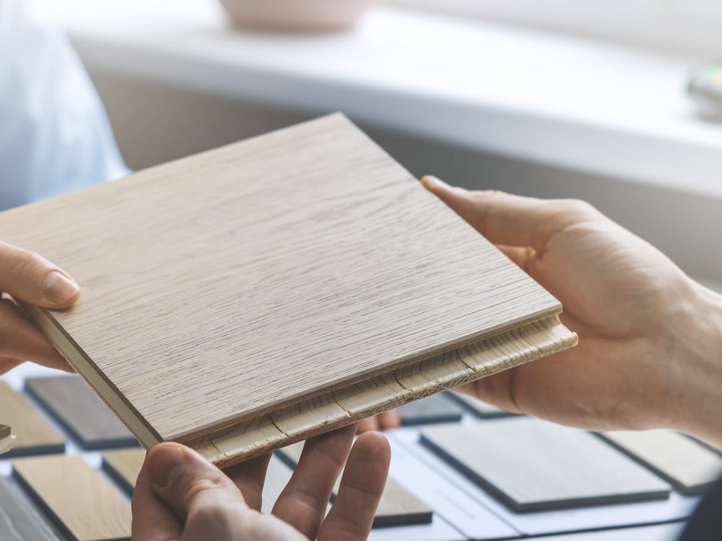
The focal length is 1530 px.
**Question:** Who's farther from the camera here, the pale wood sample at pixel (276, 290) or the gray wood swatch at pixel (542, 463)?
**Answer:** The gray wood swatch

**Question:** What's the range from the camera to the spot at pixel (375, 191)?
**Answer:** 69 cm

**Question:** Determine whether the spot at pixel (565, 143) or the spot at pixel (351, 188) is closer to the camera.
**Answer:** The spot at pixel (351, 188)

**Question:** Camera-to-spot at pixel (94, 348) range?
**Answer:** 60 cm

**Question:** What's the 3D distance the gray wood swatch at pixel (542, 463) to the pale wood sample at pixel (276, 290)?
**Answer:** 20 cm

**Question:** Using depth, how far is the spot at pixel (94, 348) from the spot at pixel (375, 191)?
**Answer:** 17 cm

